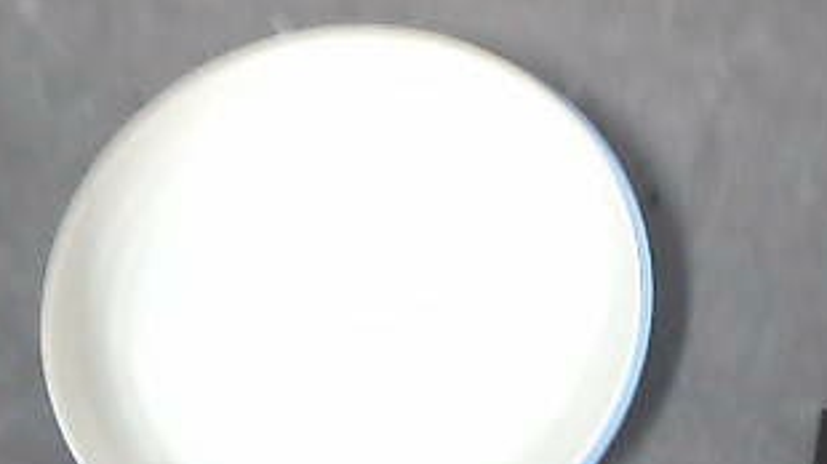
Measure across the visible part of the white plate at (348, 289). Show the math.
Physical size: about 21.2 cm
Opposite edges: (44, 312), (649, 312)
Size in the image = 649 - 44 = 605 px
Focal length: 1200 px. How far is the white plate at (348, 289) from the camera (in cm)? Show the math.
Depth = focal length * physical size / size in the image = 1200 * 21.2 / 605 = 42.0 cm
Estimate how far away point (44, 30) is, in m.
0.524
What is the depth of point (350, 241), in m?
0.438
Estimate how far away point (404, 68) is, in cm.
44.6
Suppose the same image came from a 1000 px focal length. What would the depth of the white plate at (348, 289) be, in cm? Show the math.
Depth = focal length * physical size / size in the image = 1000 * 21.2 / 605 = 35.0 cm
